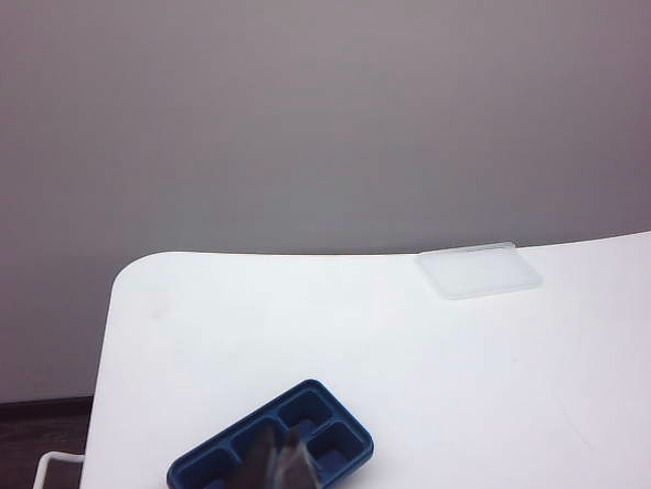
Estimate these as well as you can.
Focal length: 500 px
Query: Estimate the camera's range to the surface at [171, 118]. [millimetres]
Result: 701mm
Query: Is the surface at [618, 227] further away from the camera than the surface at [237, 13]? Yes or no?
Result: yes
Query: Find the difference in distance from the camera, the surface at [591, 149] versus the surface at [296, 25]. [millimetres]
Result: 219mm
